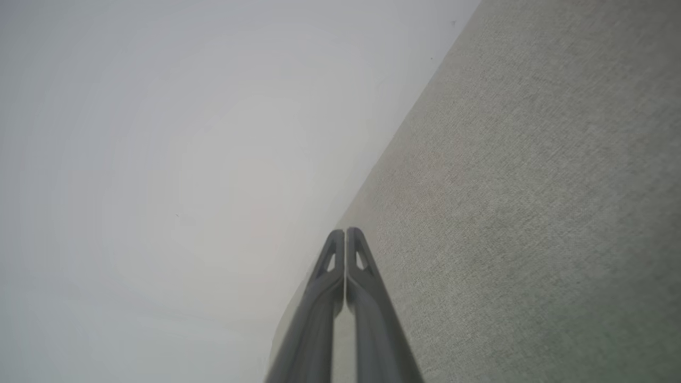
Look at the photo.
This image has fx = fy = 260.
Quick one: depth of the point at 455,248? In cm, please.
Roughly 19.2 cm.
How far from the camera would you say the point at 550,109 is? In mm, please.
The camera is 160 mm from the point at 550,109.
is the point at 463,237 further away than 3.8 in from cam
Yes
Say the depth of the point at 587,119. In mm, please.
About 138 mm from the camera.
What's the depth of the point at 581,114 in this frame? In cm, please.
It's roughly 14.3 cm from the lens.
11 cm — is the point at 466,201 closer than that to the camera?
No
